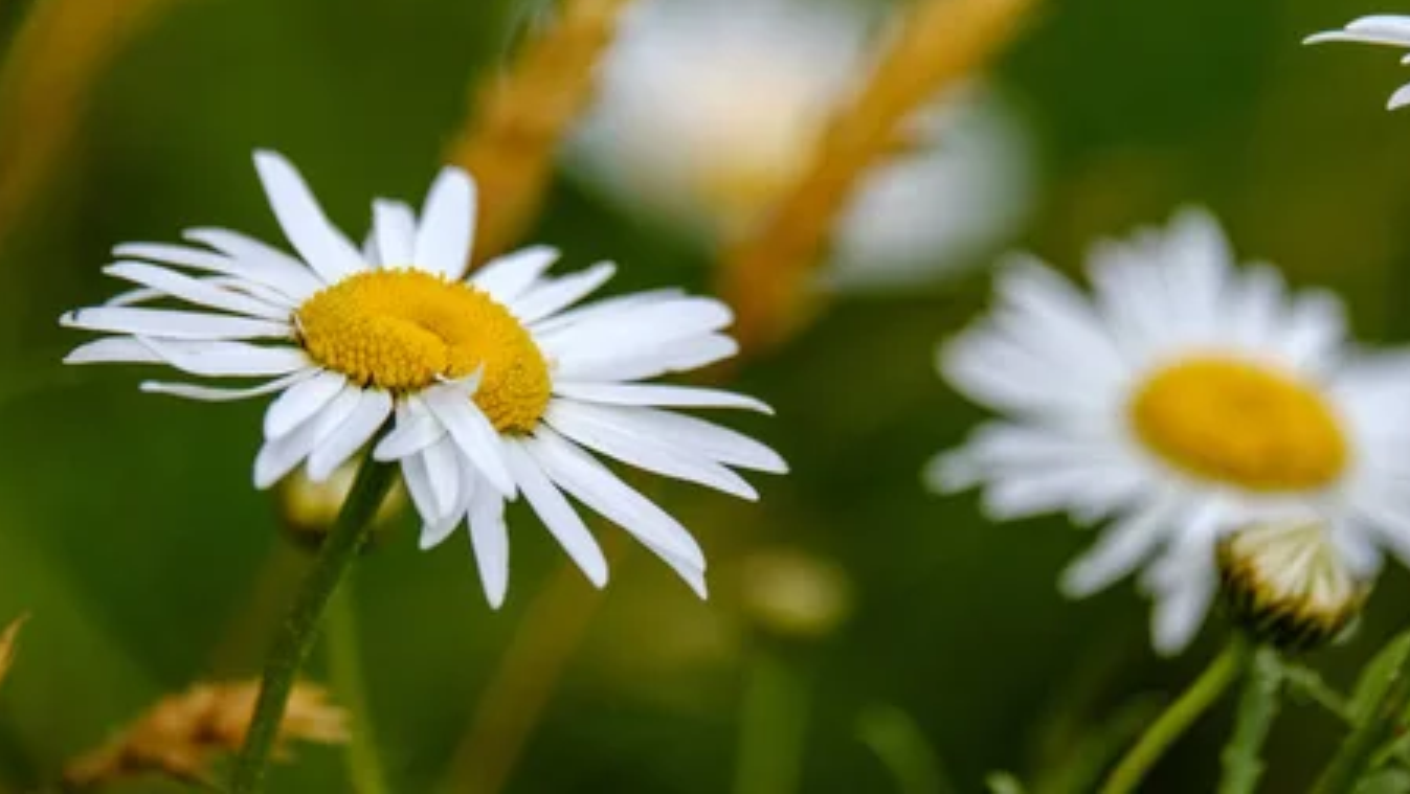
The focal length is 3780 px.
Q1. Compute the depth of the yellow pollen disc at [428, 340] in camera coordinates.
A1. 23.4cm, roughly.

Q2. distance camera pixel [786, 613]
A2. The depth is 33.2cm.

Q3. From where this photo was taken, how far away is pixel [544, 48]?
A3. Roughly 30.0cm.

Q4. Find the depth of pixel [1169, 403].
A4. It's roughly 32.6cm from the lens.

